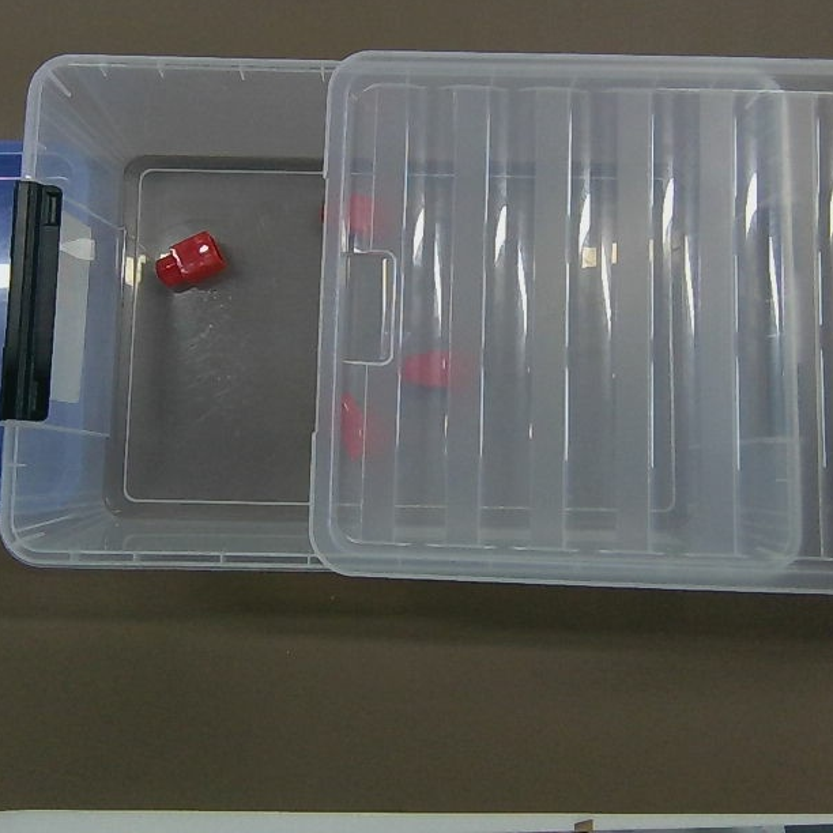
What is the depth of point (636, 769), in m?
0.81
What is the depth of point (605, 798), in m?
0.81
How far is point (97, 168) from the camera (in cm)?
86.2
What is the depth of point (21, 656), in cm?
81.9
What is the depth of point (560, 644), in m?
0.82
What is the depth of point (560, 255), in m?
0.69
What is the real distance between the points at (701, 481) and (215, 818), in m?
0.51
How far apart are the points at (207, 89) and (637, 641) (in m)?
0.64
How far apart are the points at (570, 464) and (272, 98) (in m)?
0.45
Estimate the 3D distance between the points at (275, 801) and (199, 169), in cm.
57.2
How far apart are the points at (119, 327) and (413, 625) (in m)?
0.38
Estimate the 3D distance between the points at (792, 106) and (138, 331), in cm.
57.8
